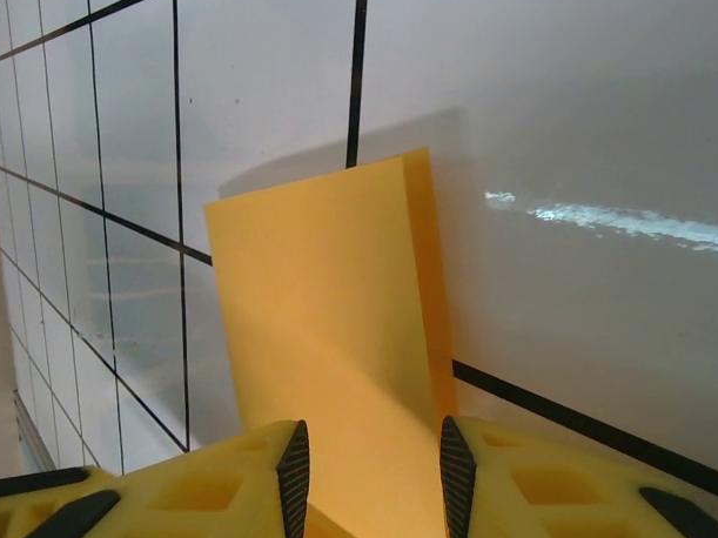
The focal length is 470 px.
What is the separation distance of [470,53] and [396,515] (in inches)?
4.30

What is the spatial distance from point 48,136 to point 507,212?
13.97 inches

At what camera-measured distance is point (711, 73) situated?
0.209 ft

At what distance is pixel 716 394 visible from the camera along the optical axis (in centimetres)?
6.8

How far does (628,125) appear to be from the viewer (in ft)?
0.24

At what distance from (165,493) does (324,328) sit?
6.5 cm

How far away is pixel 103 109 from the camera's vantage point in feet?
0.79

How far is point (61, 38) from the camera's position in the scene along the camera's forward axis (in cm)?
27.6

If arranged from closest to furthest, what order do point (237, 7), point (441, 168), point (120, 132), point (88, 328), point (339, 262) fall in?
point (441, 168), point (339, 262), point (237, 7), point (120, 132), point (88, 328)

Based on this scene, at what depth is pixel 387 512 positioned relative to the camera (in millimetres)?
120

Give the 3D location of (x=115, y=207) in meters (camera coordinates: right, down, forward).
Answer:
(-0.130, -0.033, 0.248)

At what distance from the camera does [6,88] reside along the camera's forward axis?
0.41 meters

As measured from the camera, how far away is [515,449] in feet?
0.24

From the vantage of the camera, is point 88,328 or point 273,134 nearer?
point 273,134

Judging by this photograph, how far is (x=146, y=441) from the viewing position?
263 millimetres

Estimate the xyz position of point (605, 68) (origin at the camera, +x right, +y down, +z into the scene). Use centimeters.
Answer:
(3.9, -3.2, 7.3)

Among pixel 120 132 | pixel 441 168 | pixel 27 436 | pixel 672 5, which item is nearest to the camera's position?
pixel 672 5

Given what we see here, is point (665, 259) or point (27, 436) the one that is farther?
point (27, 436)

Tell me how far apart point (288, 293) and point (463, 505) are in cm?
7.9

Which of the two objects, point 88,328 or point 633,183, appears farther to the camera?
point 88,328

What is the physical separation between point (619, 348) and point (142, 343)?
9.12 inches

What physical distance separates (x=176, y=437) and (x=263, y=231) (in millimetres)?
141

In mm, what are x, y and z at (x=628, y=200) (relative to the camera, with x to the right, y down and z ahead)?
(43, -11, 73)
